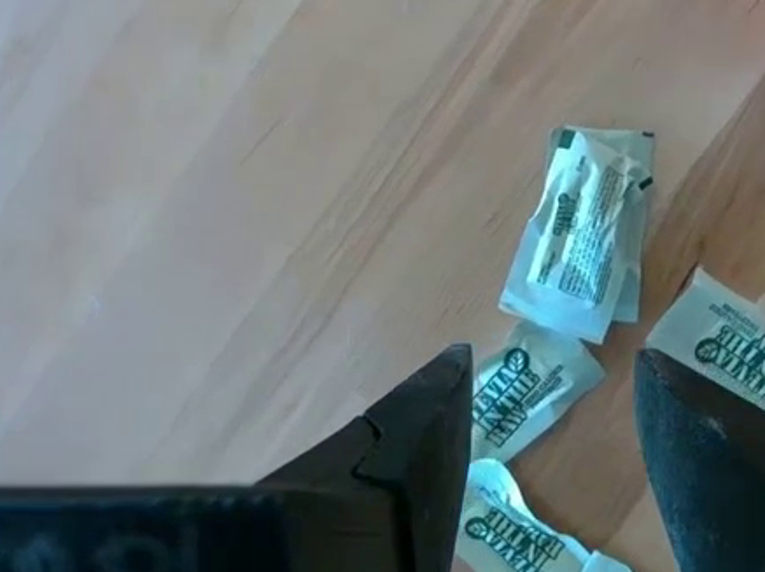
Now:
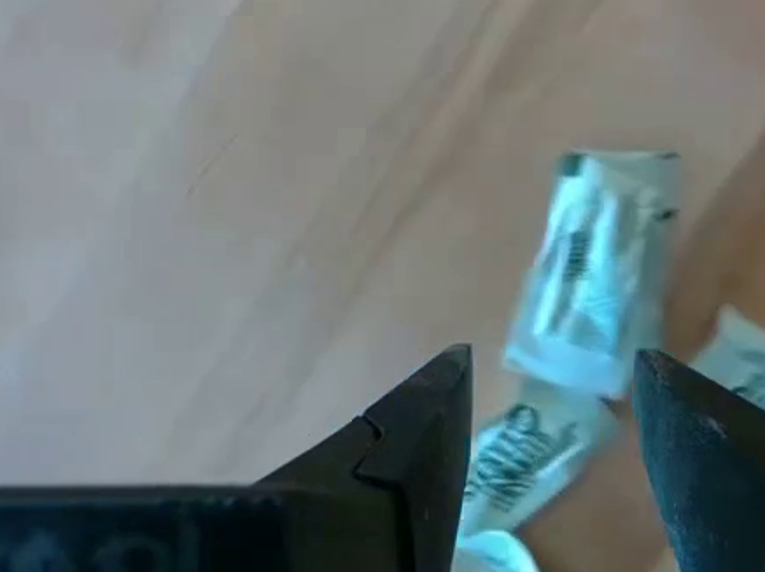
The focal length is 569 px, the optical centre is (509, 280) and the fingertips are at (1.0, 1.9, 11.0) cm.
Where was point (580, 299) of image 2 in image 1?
[567, 251]
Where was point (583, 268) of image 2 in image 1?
[571, 224]
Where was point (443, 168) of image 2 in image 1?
[455, 143]
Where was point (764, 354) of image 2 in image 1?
[733, 309]
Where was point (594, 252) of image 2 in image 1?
[580, 211]
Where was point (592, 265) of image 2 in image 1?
[578, 221]
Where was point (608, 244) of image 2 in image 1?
[592, 204]
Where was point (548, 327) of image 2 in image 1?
[539, 276]
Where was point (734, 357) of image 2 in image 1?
[705, 311]
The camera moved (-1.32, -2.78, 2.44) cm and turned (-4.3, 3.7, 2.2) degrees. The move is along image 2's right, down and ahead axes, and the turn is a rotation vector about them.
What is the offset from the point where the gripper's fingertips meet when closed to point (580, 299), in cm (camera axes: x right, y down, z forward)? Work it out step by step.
Match in image 1: (567, 251)
Lens distortion: small
Corrected for the turn = (567, 251) rotated by (4.3, -3.7, -2.2) degrees = (528, 207)
Shift in y = 207 − 299 = -92 px
Pixels from centre = 207 − 280 = -73 px
Depth = (focal length × move down − pixels from centre × move ahead) / shift = (569 × (-2.78) − (-73) × 2.44) / (-92) = (-1581.82 − (-178.12)) / (-92) = -1403.7 / (-92) = 15.3 cm
Right of the camera = (x − centre x) × depth / focal length = (580 − 509) × 15.3 / 569 = 1.9 cm
Down from the camera = (y − centre y) × depth / focal length = (299 − 280) × 15.3 / 569 = 0.5 cm
Offset = (right, down, depth) − fingertips = (1.9, 0.5, 15.3) − (1.0, 1.9, 11.0) = (0.9, -1.4, 4.3) cm
Would the fingertips close on that exact spot? no
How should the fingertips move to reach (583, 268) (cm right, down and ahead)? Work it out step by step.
Match in image 1: (571, 224)
Lens distortion: small
Corrected for the turn = (571, 224) rotated by (4.3, -3.7, -2.2) degrees = (531, 179)
Shift in y = 179 − 268 = -89 px
Pixels from centre = 179 − 280 = -101 px
Depth = (focal length × move down − pixels from centre × move ahead) / shift = (569 × (-2.78) − (-101) × 2.44) / (-89) = (-1581.82 − (-246.44)) / (-89) = -1335.38 / (-89) = 15.0 cm
Right of the camera = (x − centre x) × depth / focal length = (583 − 509) × 15.0 / 569 = 2.0 cm
Down from the camera = (y − centre y) × depth / focal length = (268 − 280) × 15.0 / 569 = -0.3 cm
Offset = (right, down, depth) − fingertips = (2.0, -0.3, 15.0) − (1.0, 1.9, 11.0) = (1.0, -2.2, 4.0) cm
Would the fingertips close on that exact spot? no
